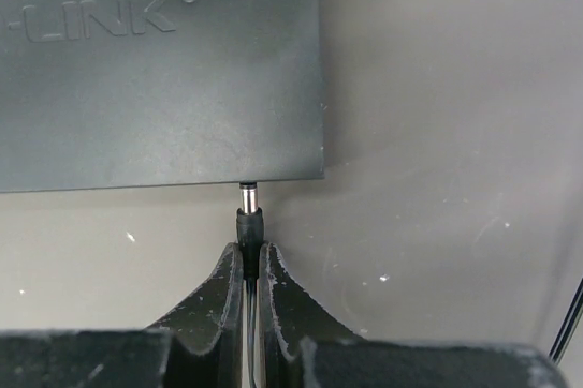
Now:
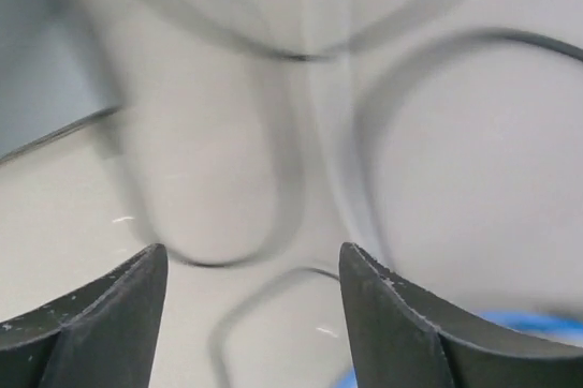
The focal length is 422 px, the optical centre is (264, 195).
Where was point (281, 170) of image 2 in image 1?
out of view
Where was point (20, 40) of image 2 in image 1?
out of view
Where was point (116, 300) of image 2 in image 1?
on the gripper
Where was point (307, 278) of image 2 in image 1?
out of view
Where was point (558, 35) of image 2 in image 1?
out of view
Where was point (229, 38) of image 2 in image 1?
out of view
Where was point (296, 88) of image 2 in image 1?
out of view
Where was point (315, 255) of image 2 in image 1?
out of view
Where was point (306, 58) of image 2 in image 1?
out of view
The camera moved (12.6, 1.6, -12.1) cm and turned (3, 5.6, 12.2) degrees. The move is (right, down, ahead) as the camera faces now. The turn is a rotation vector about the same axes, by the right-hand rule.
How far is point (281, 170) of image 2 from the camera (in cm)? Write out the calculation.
Same point in image 1: out of view, so can't triangulate
Estimated depth ≈ 27.2 cm
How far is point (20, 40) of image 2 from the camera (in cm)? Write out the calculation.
Same point in image 1: out of view, so can't triangulate
Estimated depth ≈ 23.4 cm
